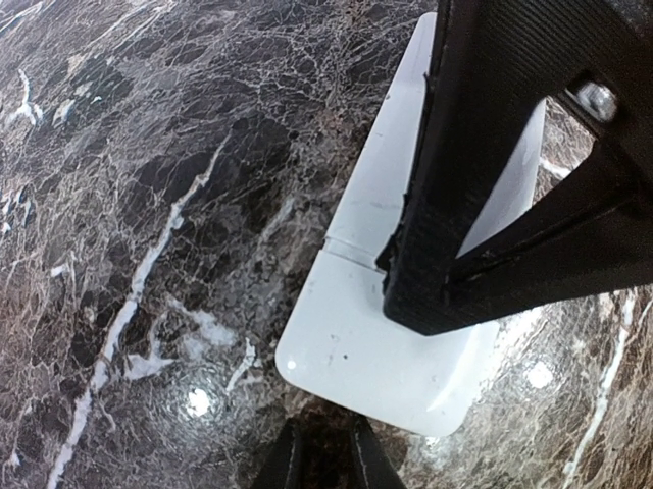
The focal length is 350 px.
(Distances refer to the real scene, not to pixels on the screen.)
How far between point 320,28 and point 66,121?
12.7 centimetres

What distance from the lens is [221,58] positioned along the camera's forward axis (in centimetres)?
13.1

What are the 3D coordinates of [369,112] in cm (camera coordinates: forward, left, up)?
(12.0, -1.9, 4.8)

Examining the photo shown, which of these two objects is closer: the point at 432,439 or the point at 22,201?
the point at 432,439

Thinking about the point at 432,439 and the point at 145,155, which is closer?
the point at 432,439

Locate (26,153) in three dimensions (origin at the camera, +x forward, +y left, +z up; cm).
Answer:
(13.0, 14.7, 4.7)

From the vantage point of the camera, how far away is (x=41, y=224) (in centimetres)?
11.9

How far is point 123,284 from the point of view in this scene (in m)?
0.110

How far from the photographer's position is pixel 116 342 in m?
0.106

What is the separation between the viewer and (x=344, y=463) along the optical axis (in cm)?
6.7

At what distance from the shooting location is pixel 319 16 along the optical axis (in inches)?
5.29

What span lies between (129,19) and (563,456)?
28.3 cm

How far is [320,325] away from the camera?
0.088 metres

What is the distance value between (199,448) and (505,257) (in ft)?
0.344

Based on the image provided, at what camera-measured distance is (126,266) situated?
11.2cm

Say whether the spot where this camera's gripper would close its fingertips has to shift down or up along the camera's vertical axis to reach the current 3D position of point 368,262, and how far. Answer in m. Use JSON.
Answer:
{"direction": "up", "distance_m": 0.050}

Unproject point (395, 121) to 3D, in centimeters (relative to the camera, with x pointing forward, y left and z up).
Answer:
(9.9, -2.3, 3.7)

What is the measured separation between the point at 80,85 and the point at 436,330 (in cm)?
18.9

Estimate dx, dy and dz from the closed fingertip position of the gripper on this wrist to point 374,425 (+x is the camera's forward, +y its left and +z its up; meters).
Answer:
(0.003, -0.015, 0.000)

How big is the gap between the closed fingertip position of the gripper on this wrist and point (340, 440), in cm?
0.6

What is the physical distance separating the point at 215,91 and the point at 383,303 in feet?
0.340

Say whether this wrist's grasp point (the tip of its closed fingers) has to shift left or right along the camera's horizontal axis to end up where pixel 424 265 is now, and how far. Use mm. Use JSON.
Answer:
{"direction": "right", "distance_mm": 17}

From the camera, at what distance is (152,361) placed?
4.08 inches

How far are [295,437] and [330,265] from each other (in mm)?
47
